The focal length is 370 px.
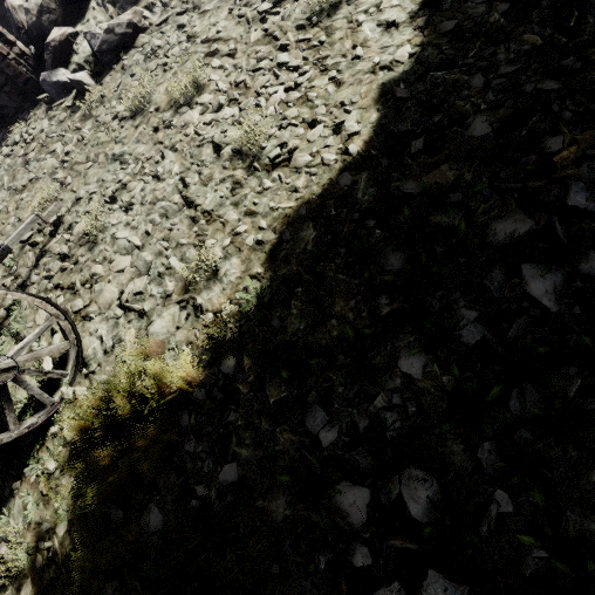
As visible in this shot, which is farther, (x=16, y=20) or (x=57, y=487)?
(x=16, y=20)

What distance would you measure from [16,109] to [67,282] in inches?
158

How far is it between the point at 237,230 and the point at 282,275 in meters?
0.64

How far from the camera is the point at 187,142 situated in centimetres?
384

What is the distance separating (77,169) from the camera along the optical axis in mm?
4542

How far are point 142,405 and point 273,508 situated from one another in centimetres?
118

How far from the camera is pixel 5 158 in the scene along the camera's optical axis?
548cm

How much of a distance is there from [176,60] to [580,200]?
453 cm

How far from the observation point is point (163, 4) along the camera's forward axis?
16.8ft

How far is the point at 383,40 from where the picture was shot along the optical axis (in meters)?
3.21

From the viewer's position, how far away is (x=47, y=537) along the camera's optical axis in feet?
9.32

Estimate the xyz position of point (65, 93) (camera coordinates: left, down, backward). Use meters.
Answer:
(3.32, -2.91, -5.34)

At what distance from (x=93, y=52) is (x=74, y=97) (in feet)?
2.17

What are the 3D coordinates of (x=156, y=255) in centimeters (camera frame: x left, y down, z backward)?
(129, -38, -342)

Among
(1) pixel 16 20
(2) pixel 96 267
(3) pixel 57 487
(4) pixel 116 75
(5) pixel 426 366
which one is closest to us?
(5) pixel 426 366

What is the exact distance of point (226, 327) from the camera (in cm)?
282

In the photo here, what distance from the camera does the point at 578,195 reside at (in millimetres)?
2065

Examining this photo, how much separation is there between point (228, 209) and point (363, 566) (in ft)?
8.84

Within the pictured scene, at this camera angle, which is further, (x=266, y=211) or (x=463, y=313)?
(x=266, y=211)

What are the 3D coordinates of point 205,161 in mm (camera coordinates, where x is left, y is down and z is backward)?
(890, -1310, -3613)

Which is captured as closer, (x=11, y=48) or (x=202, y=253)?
(x=202, y=253)

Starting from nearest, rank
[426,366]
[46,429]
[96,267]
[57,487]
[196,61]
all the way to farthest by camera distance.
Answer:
[426,366], [57,487], [46,429], [96,267], [196,61]

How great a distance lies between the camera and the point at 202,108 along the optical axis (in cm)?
386
